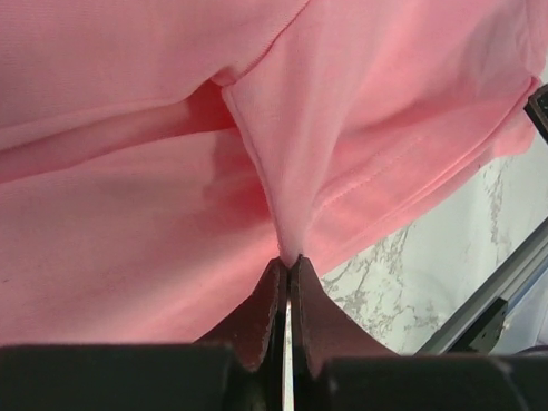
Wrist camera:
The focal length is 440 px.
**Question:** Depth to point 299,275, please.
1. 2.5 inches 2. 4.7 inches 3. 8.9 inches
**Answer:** 2.

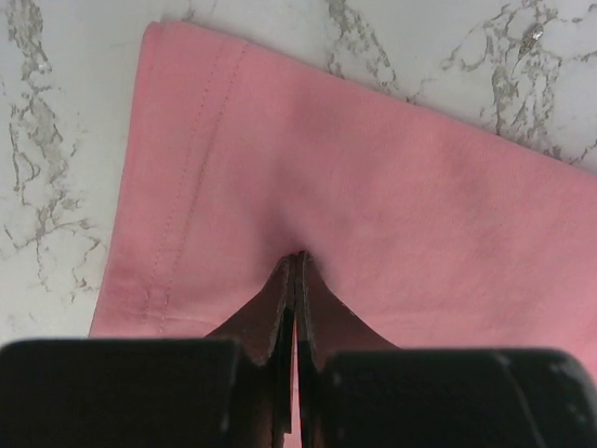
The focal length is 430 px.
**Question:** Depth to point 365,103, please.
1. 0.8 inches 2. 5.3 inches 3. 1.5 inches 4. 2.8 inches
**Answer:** 2.

